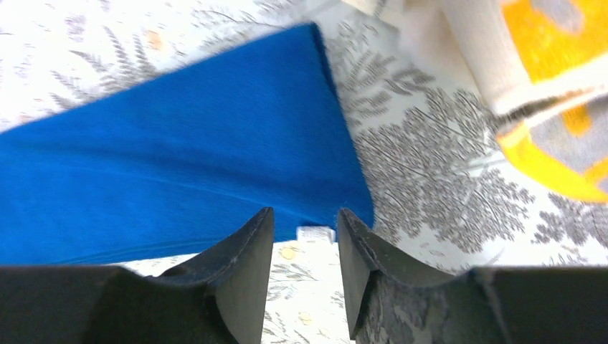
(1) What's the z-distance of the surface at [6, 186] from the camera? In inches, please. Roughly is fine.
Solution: 13 inches.
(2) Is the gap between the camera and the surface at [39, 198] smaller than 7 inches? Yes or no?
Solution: No.
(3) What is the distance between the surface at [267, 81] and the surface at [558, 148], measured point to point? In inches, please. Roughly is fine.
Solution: 7 inches.
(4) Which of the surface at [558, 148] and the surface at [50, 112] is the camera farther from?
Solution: The surface at [50, 112].
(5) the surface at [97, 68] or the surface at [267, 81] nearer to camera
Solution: The surface at [267, 81].
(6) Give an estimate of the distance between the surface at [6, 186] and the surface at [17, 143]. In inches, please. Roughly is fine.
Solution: 2 inches.
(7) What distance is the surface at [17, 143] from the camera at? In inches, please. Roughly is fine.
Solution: 12 inches.
